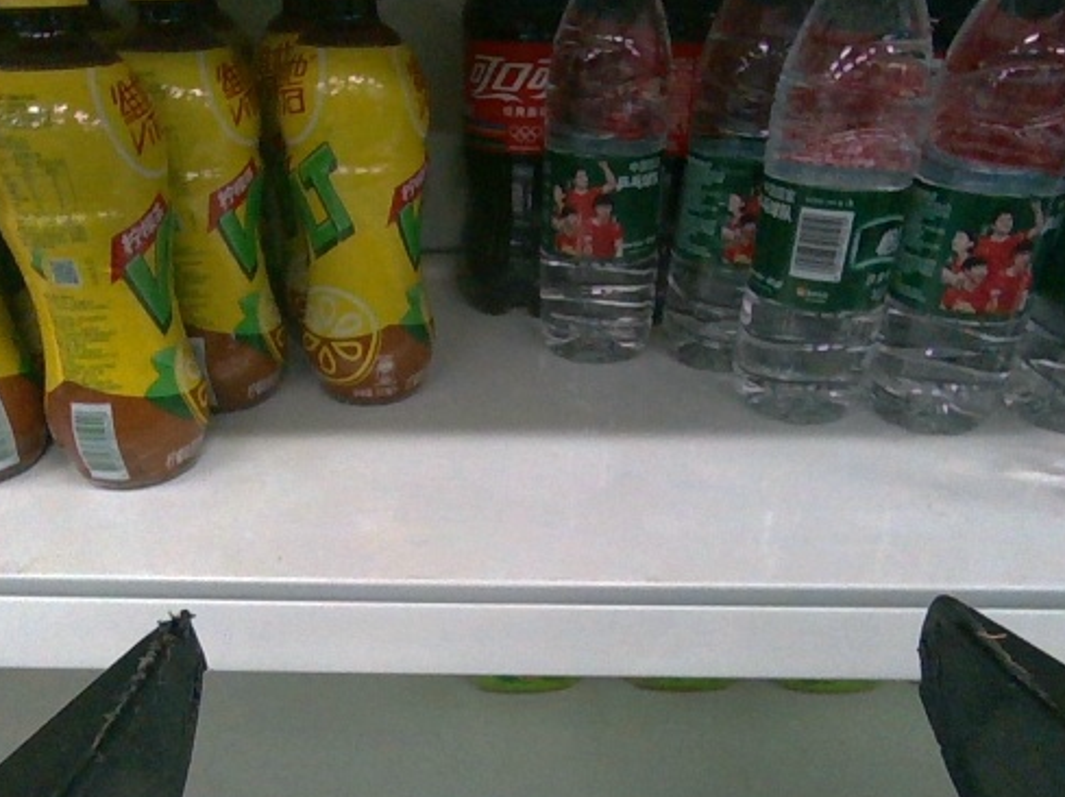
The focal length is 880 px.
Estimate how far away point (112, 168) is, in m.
0.316
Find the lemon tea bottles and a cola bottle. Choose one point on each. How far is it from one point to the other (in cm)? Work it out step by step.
Lemon tea bottles: pixel (90, 244), depth ~ 32.5 cm
Cola bottle: pixel (508, 131), depth ~ 49.0 cm
Offset across the image ~ 19.2 cm
Depth offset = 49.0 - 32.5 = 16.5 cm
Straight-line distance = sqrt(offset across the image**2 + depth offset**2) = sqrt(19.2**2 + 16.5**2) = 25.3 cm
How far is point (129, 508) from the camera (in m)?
0.372
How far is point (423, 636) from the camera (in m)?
0.331
